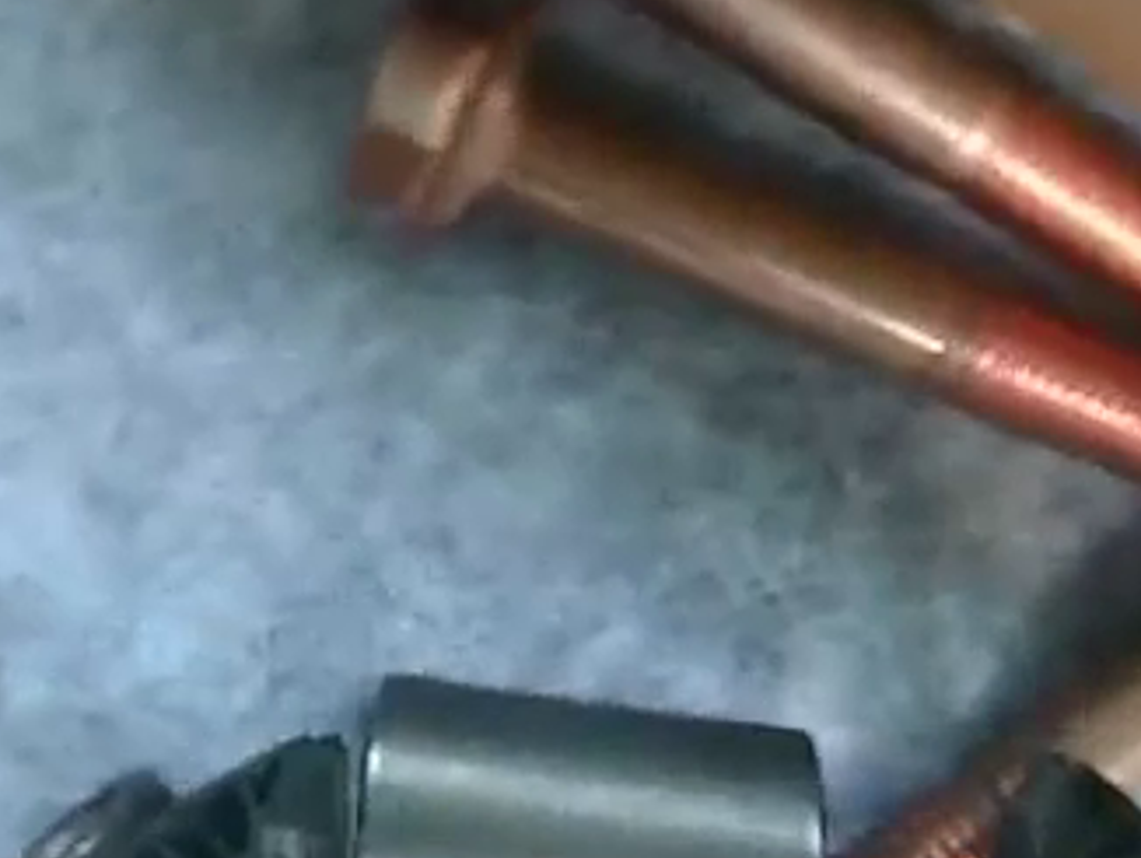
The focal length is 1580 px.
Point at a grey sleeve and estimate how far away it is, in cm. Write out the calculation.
Pixel: (589, 814)
Edges: (357, 786), (822, 851)
Apparent size = √((822 − 357)² + (851 − 786)²) = 470 px
True size ≈ 3.3 cm
Distance = focal length × true size ÷ apparent size = 1580 × 3.3 ÷ 470 = 11.1 cm
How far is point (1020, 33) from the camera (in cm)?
10.9
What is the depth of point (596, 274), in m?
0.117
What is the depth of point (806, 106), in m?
0.108
